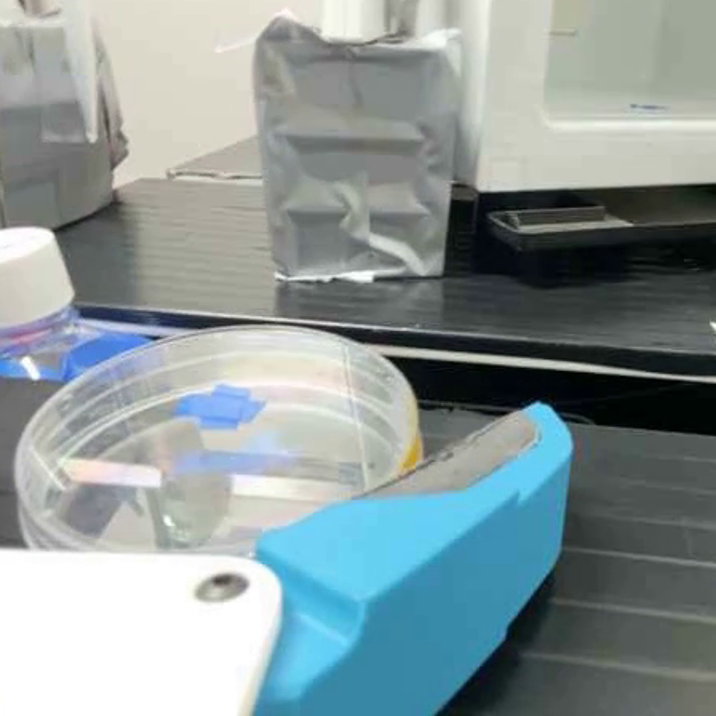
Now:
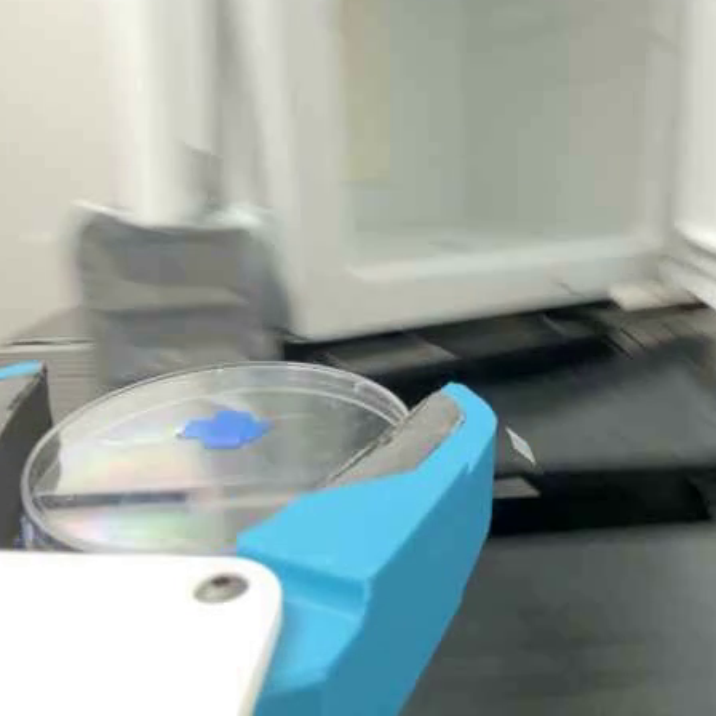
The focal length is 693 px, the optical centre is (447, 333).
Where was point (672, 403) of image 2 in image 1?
out of view
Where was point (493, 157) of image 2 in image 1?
[698, 9]
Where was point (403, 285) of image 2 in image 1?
[595, 141]
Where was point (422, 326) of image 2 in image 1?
[605, 194]
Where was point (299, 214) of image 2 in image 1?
[495, 43]
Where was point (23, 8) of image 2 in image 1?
out of view
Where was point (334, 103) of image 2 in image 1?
out of view
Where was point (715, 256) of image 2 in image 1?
out of view
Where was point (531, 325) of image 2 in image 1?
out of view
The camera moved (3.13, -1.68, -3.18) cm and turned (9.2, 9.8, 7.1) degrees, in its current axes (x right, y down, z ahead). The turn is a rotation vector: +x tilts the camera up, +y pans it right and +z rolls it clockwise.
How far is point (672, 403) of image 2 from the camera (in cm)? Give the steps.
Match in image 1: out of view, so can't triangulate
Depth by eye ~ 39.6 cm
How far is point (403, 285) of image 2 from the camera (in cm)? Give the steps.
Match in image 1: (595, 141)
Lens distortion: small
With the camera's turn undone = (595, 141) rotated by (-9.2, -9.8, -7.1) degrees = (455, 250)
Parallax in x = 455 - 403 = 52 px
Pixels from centre = 455 - 447 = 8 px
Depth = (focal length * move right - pixels from centre * move ahead) / parallax = (693 * 3.13 - 8 * (-3.18)) / 52 = (2169.09 - (-25.44)) / 52 = 2194.53 / 52 = 42.2 cm
